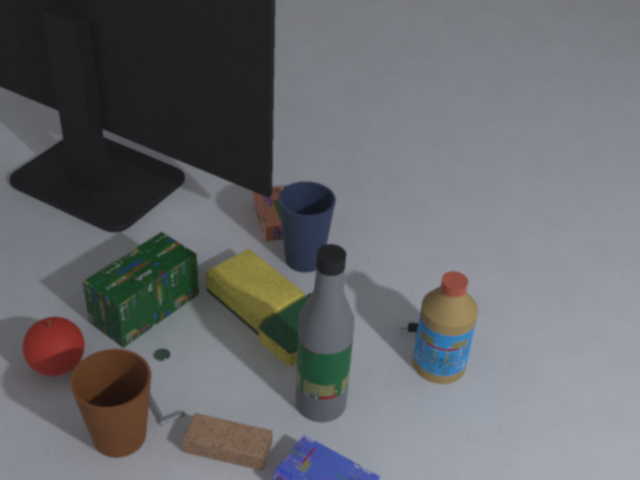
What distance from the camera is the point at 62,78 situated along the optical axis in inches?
49.18

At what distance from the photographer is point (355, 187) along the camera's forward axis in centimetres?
140.4

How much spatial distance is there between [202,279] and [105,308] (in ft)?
0.53

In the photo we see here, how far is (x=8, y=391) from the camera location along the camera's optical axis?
3.526ft

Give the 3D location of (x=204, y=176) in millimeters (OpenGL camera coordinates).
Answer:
(-176, 96, -1408)

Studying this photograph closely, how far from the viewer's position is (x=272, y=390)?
1094 millimetres

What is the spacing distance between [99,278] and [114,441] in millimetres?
221

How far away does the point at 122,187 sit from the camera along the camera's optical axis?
53.61 inches

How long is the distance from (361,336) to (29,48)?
2.014ft

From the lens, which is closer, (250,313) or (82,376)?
(82,376)

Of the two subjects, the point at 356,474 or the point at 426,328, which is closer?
the point at 356,474

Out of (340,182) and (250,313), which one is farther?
(340,182)

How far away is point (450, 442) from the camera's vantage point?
104.8cm

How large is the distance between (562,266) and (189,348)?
20.79 inches

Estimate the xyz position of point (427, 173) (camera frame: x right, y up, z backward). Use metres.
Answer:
(0.167, 0.103, -1.440)

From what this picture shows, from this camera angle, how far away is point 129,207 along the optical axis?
1.33 metres

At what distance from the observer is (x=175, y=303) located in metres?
1.18
